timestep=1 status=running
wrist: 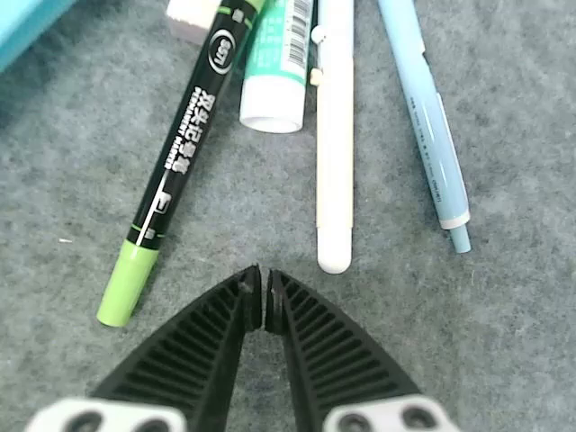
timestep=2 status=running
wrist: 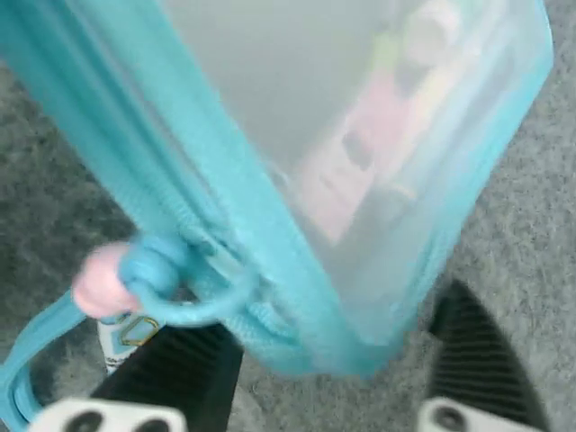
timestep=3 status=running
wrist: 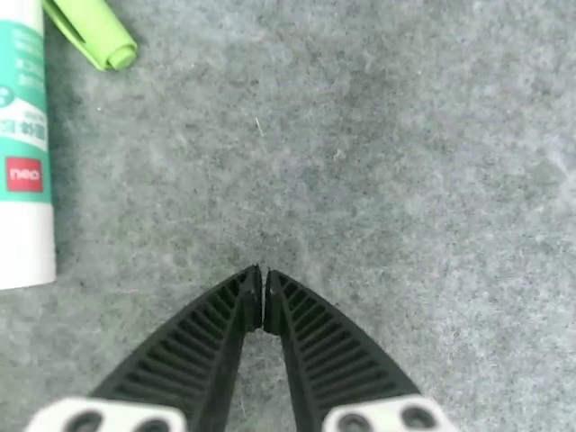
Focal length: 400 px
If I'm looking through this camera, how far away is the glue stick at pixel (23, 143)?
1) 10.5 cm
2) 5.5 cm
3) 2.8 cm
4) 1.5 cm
1
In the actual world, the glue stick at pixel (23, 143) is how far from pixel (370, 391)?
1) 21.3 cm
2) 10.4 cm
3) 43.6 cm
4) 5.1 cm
2
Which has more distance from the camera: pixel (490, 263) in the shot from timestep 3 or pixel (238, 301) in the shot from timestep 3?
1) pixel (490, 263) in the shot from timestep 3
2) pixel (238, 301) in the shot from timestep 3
1
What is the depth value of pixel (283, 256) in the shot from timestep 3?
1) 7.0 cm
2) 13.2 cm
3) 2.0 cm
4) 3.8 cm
2
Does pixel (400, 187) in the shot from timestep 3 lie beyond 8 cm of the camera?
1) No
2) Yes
2
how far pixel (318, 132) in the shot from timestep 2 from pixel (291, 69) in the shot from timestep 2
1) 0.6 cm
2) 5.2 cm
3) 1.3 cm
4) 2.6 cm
4
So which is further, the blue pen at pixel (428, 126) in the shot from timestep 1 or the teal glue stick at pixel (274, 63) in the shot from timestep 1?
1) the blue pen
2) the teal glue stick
1
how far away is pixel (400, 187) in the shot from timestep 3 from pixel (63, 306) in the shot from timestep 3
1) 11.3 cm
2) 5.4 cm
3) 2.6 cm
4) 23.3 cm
1
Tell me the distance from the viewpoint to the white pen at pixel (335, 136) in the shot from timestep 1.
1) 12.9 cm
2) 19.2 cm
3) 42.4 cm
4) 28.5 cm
1
